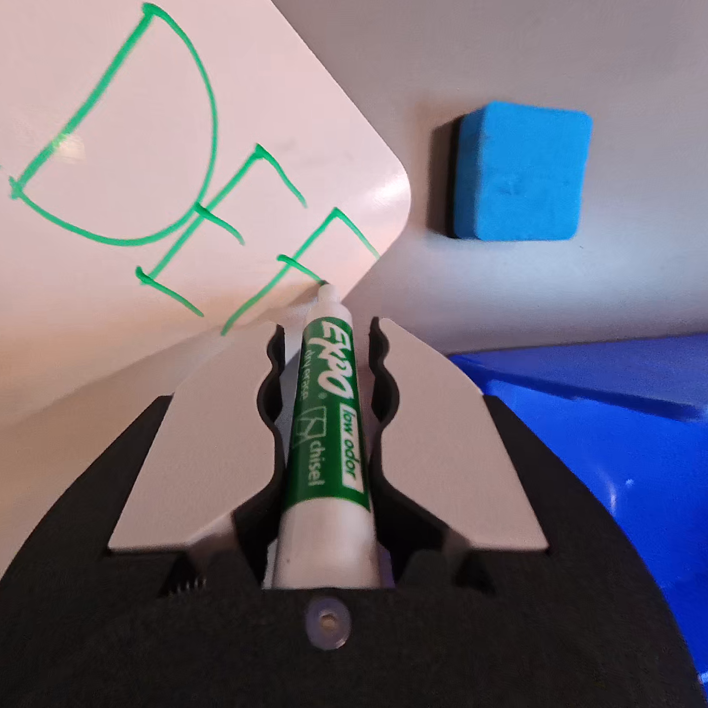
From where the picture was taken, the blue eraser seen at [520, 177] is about 15.5 cm away.
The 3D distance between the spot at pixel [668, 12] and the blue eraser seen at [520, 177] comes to 11.7 cm.
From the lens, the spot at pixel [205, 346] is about 14.8 cm away.
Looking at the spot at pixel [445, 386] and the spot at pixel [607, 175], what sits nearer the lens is the spot at pixel [445, 386].
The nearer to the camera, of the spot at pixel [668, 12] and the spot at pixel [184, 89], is the spot at pixel [184, 89].
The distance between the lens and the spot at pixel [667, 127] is 19.8 cm.
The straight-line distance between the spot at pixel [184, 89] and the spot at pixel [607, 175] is 19.1 cm.
